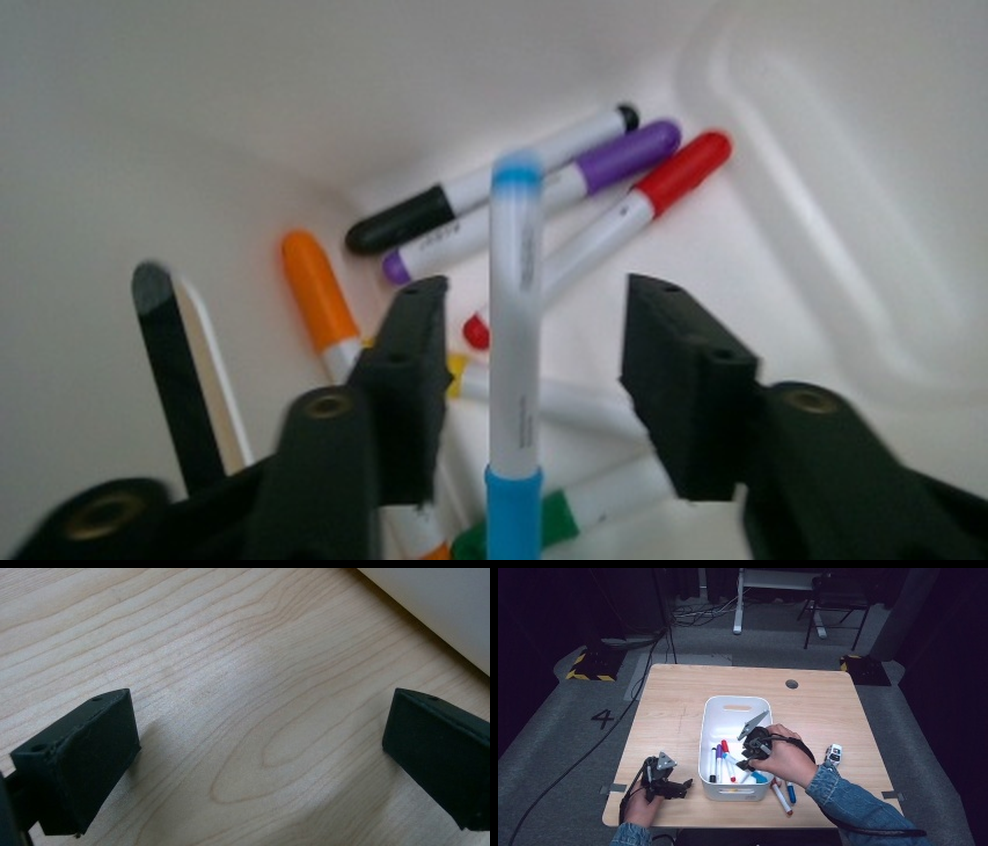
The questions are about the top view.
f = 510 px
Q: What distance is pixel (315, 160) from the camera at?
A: 17.8 cm.
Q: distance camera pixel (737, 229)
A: 21.2 cm.
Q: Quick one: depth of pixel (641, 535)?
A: 19.1 cm.
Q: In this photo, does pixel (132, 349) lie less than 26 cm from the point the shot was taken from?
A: Yes.
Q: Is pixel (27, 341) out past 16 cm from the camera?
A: No.
